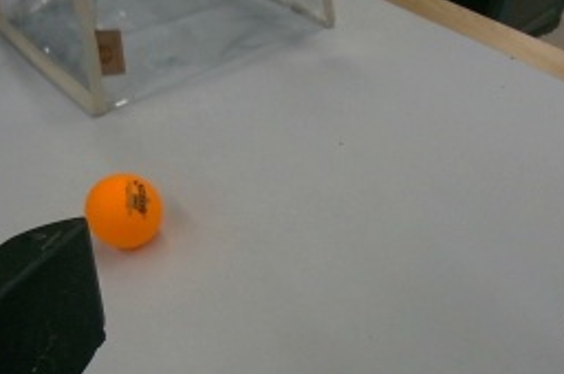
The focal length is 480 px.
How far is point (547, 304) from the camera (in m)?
0.250
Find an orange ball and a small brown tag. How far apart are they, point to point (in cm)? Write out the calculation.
Orange ball: pixel (124, 210), depth ~ 24.4 cm
Small brown tag: pixel (109, 51), depth ~ 33.5 cm
Offset in the image plane ~ 12.6 cm
Depth offset = 33.5 - 24.4 = 9.1 cm
Distance = sqrt(offset in the image plane**2 + depth offset**2) = sqrt(12.6**2 + 9.1**2) = 15.5 cm
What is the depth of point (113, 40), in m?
0.332
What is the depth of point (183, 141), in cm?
33.7
